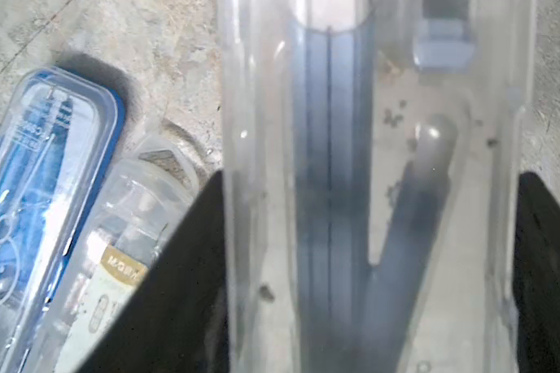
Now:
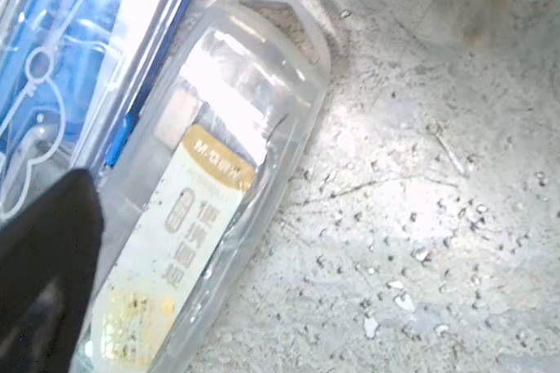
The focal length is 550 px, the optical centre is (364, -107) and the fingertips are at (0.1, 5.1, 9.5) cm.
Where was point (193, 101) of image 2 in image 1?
[108, 233]
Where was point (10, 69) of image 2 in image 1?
out of view
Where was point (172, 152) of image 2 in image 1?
[92, 274]
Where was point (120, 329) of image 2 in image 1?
out of view
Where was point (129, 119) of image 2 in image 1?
[63, 260]
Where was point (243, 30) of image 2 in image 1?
[143, 175]
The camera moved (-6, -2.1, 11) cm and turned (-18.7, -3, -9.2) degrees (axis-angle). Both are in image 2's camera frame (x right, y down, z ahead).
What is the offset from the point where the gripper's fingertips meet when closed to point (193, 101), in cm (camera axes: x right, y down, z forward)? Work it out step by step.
In image 1: (108, 233)
Lens distortion: small, but non-square pixels can throw off triangulation
Depth ≈ 15.4 cm
Right of the camera ≈ -4.8 cm
Down from the camera ≈ 5.4 cm
Offset = (right, down, depth) - fingertips = (-4.8, 5.4, 15.4) - (0.1, 5.1, 9.5) = (-4.9, 0.3, 5.9) cm
Between the fingers? no
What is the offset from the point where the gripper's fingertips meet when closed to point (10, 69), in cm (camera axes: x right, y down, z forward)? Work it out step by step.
In image 1: out of view, so can't triangulate
Depth ≈ 16.3 cm
Right of the camera ≈ -10.6 cm
Down from the camera ≈ 4.9 cm
Offset = (right, down, depth) - fingertips = (-10.6, 4.9, 16.3) - (0.1, 5.1, 9.5) = (-10.7, -0.2, 6.8) cm
Between the fingers? no
